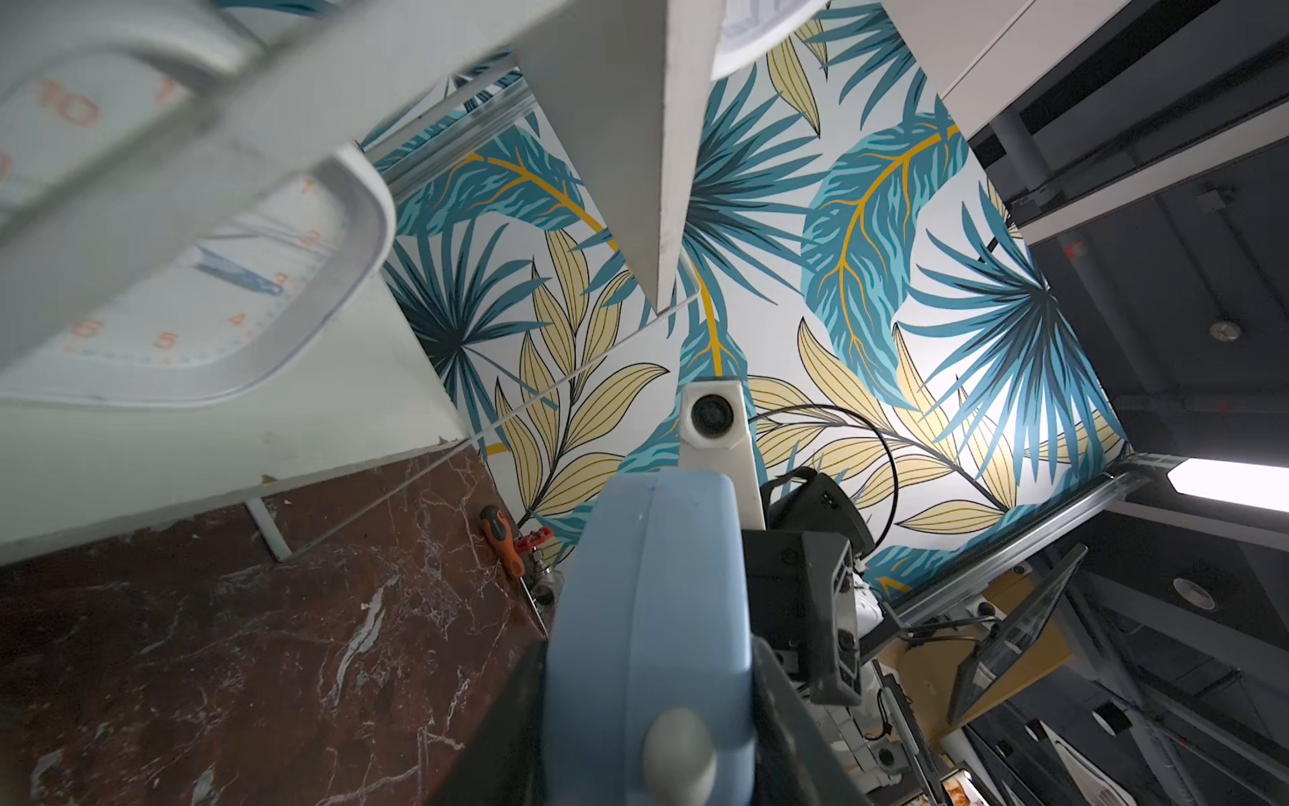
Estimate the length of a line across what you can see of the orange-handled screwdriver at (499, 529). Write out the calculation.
True size ≈ 9.8 cm
Edge pixels: (485, 507), (524, 570)
Size in pixels = sqrt((524 - 485)^2 + (570 - 507)^2) = 74 px
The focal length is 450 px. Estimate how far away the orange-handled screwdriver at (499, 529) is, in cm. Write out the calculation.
Distance from the camera = focal length * true size / size in pixels = 450 * 9.8 / 74 = 59.6 cm
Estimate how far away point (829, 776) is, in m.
0.060
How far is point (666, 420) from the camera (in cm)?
76.9
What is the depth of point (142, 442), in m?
0.129
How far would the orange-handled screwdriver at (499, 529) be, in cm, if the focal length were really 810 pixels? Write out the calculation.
Distance from the camera = focal length * true size / size in pixels = 810 * 9.8 / 74 = 107.3 cm
